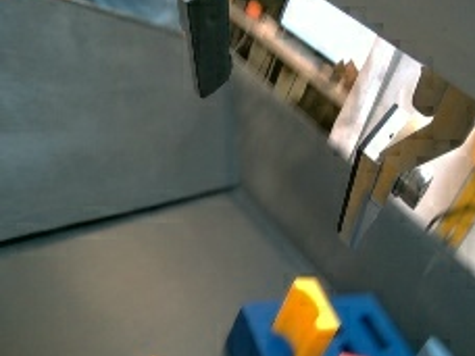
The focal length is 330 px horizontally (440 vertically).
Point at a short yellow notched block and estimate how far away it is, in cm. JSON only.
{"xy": [307, 317], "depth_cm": 32.6}
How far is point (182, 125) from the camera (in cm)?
52.2
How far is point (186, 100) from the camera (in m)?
0.538
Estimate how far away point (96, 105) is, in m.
0.408
